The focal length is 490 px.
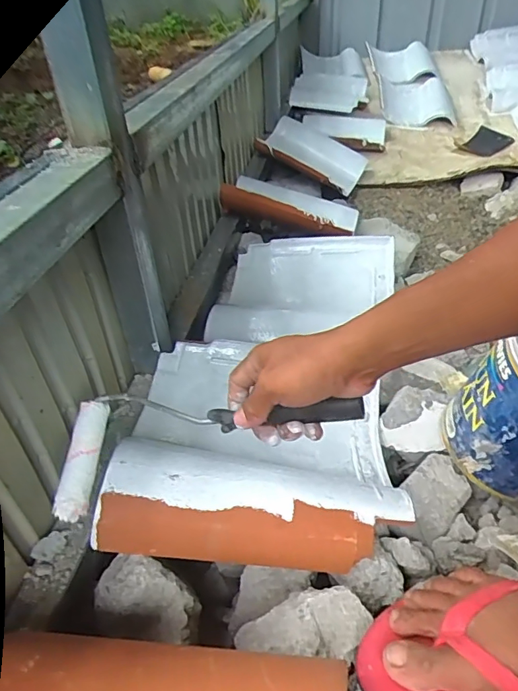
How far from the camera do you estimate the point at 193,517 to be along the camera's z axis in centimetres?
48.2

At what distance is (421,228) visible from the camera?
4.515 ft

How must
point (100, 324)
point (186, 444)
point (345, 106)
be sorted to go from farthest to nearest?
point (345, 106) > point (100, 324) > point (186, 444)

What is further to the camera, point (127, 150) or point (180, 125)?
point (180, 125)

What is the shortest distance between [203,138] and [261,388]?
116.1cm

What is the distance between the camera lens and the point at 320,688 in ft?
1.107

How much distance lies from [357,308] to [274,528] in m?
0.502

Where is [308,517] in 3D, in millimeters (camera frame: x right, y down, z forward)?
(49, 173, 493)

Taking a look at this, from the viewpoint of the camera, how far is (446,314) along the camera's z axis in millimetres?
349

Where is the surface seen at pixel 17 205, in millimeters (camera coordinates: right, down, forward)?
(-205, -119, 417)

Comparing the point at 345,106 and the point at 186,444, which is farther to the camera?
the point at 345,106

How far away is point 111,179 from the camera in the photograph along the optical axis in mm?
530

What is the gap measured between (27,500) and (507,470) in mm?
527

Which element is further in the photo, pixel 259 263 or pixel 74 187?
pixel 259 263

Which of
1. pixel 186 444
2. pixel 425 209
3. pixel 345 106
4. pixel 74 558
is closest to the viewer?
pixel 74 558

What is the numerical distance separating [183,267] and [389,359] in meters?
0.665

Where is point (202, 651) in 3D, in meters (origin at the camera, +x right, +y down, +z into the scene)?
(-0.043, 0.234, 0.376)

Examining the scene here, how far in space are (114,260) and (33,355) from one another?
0.167 m

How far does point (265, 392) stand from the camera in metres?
0.379

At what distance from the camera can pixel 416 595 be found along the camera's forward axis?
427 mm

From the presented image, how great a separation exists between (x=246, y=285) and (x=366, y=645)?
2.294 ft

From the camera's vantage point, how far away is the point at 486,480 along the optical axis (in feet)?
1.937

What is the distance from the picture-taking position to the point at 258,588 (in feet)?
1.676
